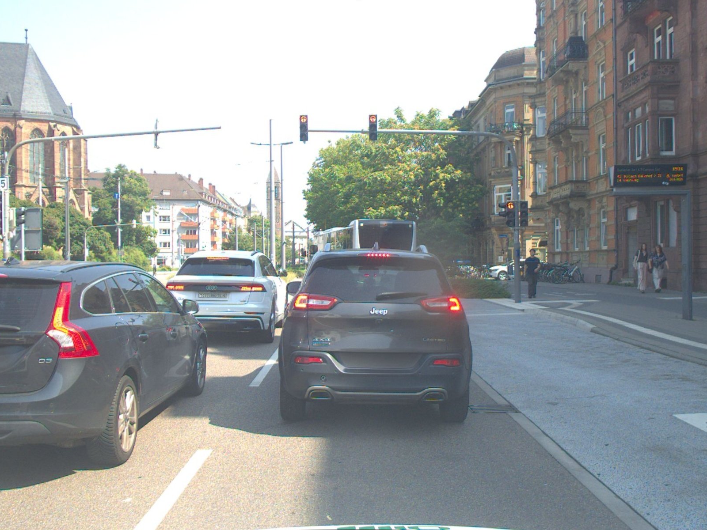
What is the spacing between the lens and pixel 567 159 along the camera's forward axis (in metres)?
42.5

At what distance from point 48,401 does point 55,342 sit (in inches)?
14.5

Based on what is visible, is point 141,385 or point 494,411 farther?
point 494,411

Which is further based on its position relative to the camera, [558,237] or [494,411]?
[558,237]

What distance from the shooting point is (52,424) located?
4593mm

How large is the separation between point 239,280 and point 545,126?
38.2 meters

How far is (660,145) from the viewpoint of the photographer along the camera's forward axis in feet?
92.7

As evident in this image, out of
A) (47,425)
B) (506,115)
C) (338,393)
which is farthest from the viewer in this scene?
(506,115)

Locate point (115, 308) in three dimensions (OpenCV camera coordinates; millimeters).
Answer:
(-1741, 307, 5223)

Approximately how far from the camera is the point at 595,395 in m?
8.07

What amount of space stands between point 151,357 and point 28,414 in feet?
4.81

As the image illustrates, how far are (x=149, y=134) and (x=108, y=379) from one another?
1948cm

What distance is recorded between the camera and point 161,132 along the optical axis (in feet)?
75.8

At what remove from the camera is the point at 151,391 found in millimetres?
5930

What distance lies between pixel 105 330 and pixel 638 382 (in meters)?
6.39

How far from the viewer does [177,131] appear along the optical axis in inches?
908

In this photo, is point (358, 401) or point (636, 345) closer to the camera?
point (358, 401)

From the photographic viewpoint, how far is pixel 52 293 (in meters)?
4.83

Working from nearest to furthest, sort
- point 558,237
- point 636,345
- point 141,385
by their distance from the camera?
1. point 141,385
2. point 636,345
3. point 558,237

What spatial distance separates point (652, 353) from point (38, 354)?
9.18 meters

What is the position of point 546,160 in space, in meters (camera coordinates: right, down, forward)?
(12.76, -6.58, 47.08)

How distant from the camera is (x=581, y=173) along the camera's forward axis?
4061 centimetres

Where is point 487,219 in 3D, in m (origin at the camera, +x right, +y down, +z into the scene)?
(12.36, -3.99, 65.93)
